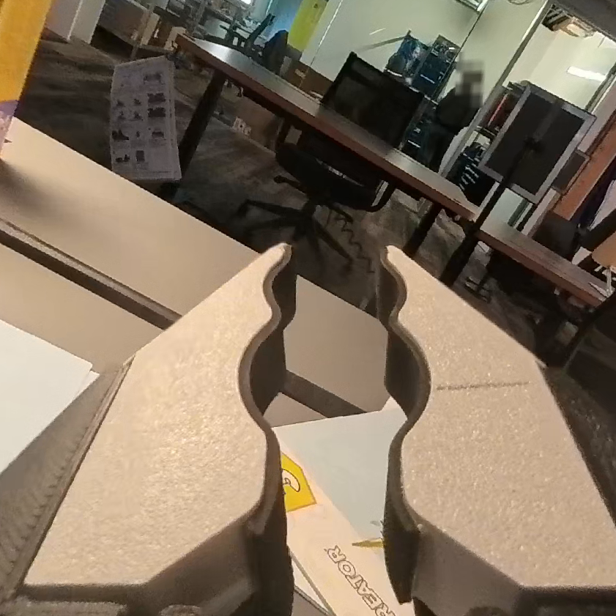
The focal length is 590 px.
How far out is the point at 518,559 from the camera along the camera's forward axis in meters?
0.065

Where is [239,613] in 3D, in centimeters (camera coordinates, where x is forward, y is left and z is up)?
(17.2, 1.9, -8.8)

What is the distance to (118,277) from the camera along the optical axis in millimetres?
320

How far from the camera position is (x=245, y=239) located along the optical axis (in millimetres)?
2756

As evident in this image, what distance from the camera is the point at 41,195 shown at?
361mm

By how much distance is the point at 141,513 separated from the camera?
0.073 m

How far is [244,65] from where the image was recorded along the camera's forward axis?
90.60 inches

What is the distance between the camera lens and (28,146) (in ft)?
1.362

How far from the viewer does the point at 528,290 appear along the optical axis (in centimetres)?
213.1

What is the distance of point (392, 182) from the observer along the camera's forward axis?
248.4 centimetres

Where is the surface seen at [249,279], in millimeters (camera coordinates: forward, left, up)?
(118, 11, 6)
